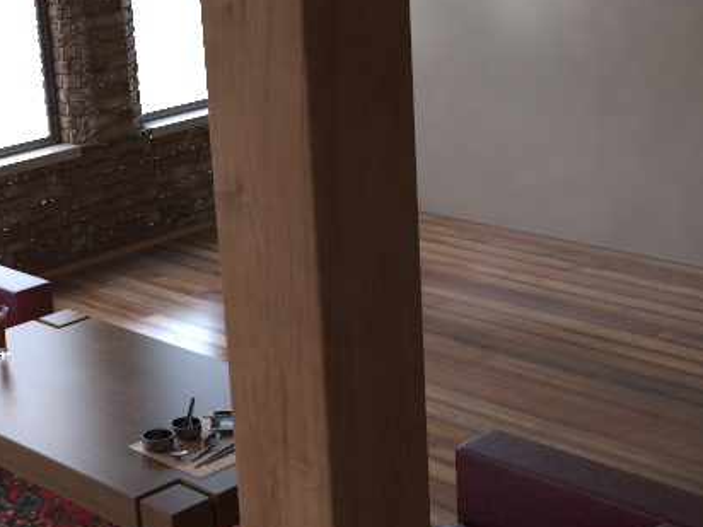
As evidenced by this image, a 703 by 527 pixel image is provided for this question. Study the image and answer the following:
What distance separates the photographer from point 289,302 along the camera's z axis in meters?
2.97

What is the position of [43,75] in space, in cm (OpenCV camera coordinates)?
(-170, -104, 824)

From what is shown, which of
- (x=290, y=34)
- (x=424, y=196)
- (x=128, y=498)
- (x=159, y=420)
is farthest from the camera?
(x=424, y=196)

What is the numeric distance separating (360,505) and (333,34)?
96cm

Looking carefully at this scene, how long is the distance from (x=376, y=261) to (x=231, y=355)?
383mm

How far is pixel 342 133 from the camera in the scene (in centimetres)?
286

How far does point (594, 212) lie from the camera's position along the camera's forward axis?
829 centimetres

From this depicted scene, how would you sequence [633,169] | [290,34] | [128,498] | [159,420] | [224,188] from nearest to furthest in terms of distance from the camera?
[290,34], [224,188], [128,498], [159,420], [633,169]

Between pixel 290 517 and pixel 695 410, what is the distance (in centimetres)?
340

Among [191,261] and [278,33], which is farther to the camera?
[191,261]

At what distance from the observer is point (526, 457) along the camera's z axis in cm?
443

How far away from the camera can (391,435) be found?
313 centimetres

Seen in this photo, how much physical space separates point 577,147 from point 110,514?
4459 mm

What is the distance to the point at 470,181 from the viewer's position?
886 centimetres

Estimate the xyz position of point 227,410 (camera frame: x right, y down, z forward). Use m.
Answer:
(-0.41, 0.48, 4.96)

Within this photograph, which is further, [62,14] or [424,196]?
[424,196]

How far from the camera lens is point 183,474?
451 cm

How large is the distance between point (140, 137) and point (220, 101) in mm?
5725

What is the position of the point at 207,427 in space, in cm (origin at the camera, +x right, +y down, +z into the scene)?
(-46, 52, 483)

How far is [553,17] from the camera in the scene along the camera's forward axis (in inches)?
321

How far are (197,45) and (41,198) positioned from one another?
1.48 metres

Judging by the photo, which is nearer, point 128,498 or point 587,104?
point 128,498

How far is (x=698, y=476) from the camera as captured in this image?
5618 mm
